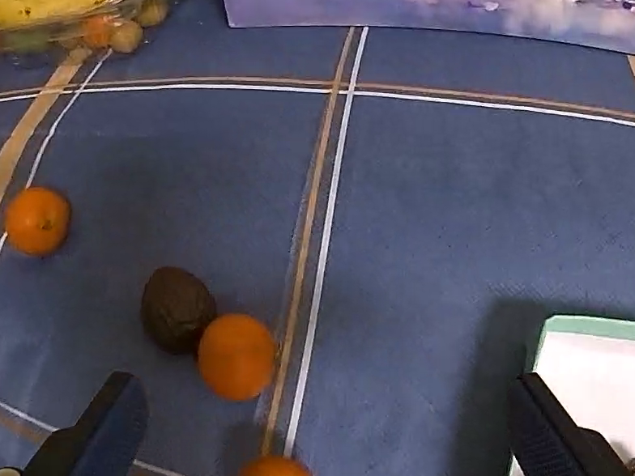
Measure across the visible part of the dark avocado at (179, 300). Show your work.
Real span ≈ 3.5 cm
Opposite edges: (154, 343), (195, 275)
Apparent span = √((195 − 154)² + (343 − 275)²) = 79 px
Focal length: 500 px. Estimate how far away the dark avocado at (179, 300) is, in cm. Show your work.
Distance = focal length × real span ÷ apparent span = 500 × 3.5 ÷ 79 = 22.2 cm
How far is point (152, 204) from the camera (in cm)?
26.4
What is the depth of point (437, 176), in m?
0.250
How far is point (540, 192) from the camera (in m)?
0.238
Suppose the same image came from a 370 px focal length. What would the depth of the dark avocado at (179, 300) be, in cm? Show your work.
Distance = focal length × real span ÷ apparent span = 370 × 3.5 ÷ 79 = 16.4 cm
